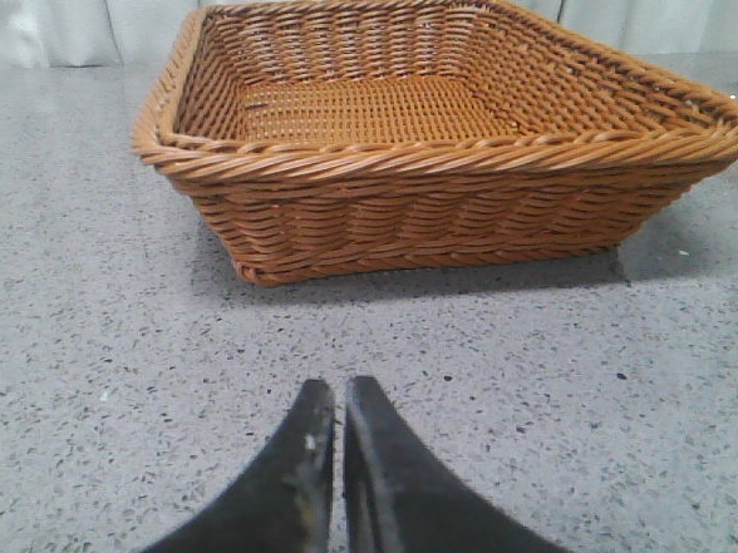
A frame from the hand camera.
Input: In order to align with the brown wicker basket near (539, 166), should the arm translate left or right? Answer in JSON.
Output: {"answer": "right"}
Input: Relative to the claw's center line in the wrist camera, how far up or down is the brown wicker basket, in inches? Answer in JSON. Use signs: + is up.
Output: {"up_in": 1.3}
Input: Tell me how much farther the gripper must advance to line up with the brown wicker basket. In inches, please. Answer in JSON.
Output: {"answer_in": 4.4}
